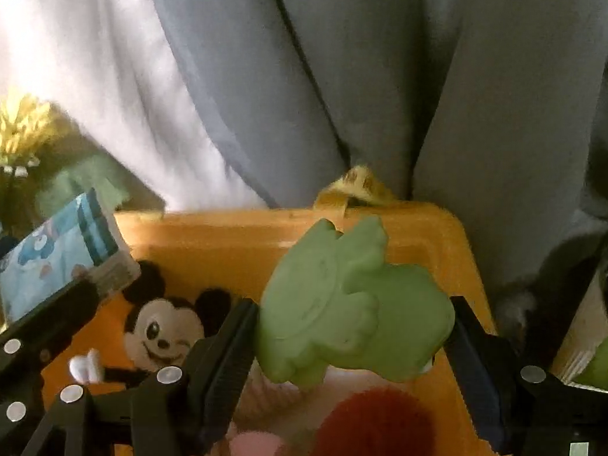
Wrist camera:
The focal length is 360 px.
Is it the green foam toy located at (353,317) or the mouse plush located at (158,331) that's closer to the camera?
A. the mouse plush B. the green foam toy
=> B
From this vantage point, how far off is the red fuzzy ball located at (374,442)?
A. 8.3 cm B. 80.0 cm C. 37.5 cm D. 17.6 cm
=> D
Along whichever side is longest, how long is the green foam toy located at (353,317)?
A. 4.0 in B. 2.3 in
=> B
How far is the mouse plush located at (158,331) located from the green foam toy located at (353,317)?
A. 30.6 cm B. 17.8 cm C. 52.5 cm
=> B
